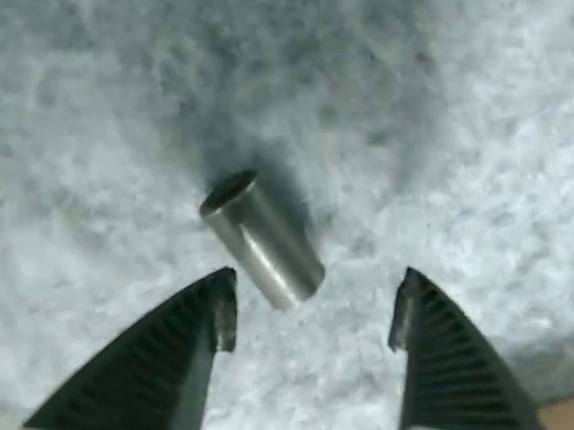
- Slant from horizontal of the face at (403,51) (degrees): 0
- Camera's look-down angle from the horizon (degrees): 66
